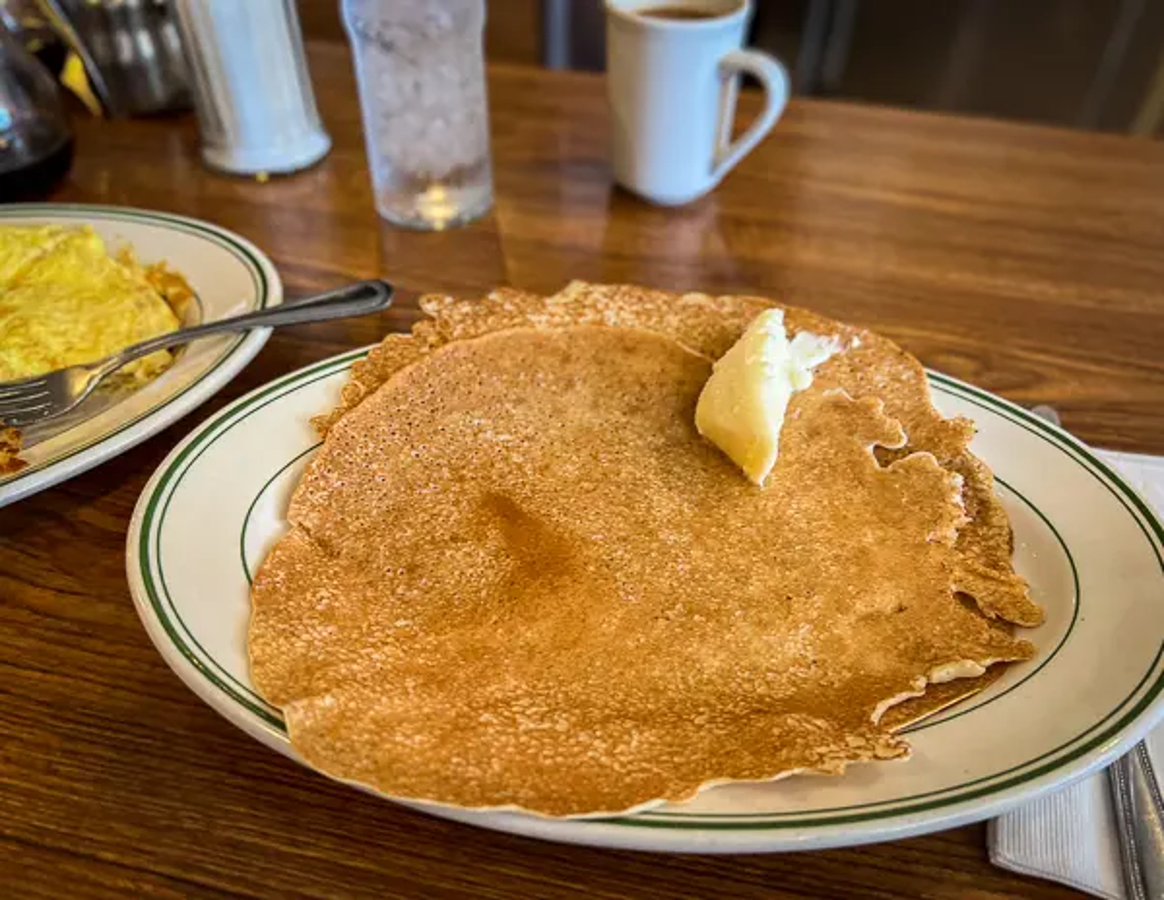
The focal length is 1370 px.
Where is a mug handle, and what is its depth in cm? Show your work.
Position in the image: (728, 107)
Endpoints: (716, 183), (765, 53)
Size in pixels = √((765 − 716)² + (183 − 53)²) = 139 px
True size ≈ 6.1 cm
Depth = focal length × true size ÷ size in pixels = 1370 × 6.1 ÷ 139 = 60.1 cm
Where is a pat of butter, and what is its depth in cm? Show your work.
Position in the image: (757, 390)
Endpoints: (726, 452), (782, 311)
Size in pixels = √((782 − 726)² + (452 − 311)²) = 152 px
True size ≈ 4.8 cm
Depth = focal length × true size ÷ size in pixels = 1370 × 4.8 ÷ 152 = 43.3 cm
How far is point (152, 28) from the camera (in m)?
0.68
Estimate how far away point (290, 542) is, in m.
0.39
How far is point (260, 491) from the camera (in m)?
0.41
